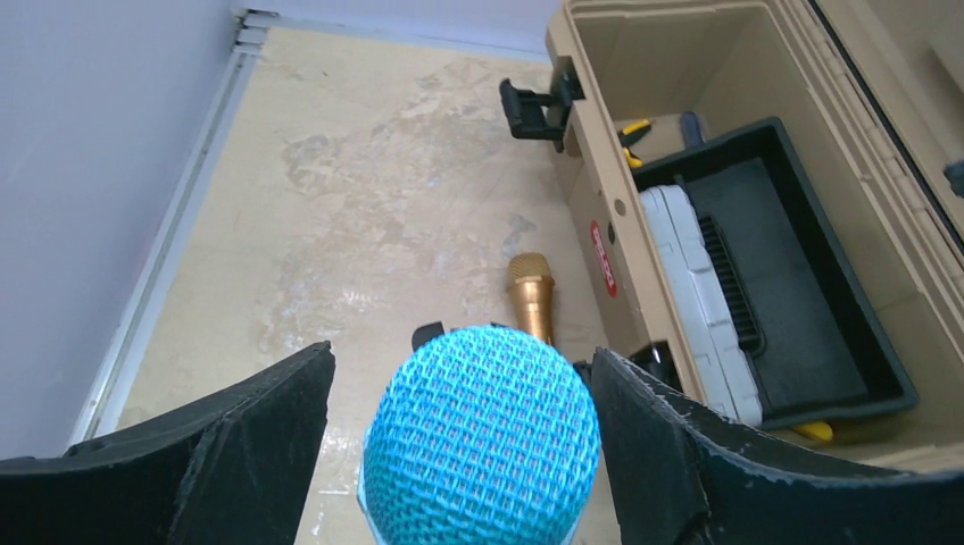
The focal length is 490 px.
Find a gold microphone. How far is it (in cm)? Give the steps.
Location: (530, 277)
Edges: (510, 298), (551, 299)
Size in pixels = √((551 − 510)² + (299 − 298)²) = 41 px
Physical size ≈ 4.0 cm
Depth = focal length × physical size / size in pixels = 490 × 4.0 / 41 = 47.8 cm
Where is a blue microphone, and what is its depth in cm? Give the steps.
Location: (480, 459)
Edges: (366, 435), (599, 435)
Size in pixels = 599 − 366 = 233 px
Physical size ≈ 5.9 cm
Depth = focal length × physical size / size in pixels = 490 × 5.9 / 233 = 12.4 cm
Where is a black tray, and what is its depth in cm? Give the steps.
Location: (824, 363)
Edges: (704, 145), (840, 417)
Size in pixels = √((840 − 704)² + (417 − 145)²) = 304 px
Physical size ≈ 27.1 cm
Depth = focal length × physical size / size in pixels = 490 × 27.1 / 304 = 43.7 cm
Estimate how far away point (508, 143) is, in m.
0.591
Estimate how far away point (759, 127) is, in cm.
46.8
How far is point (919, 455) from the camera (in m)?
0.319
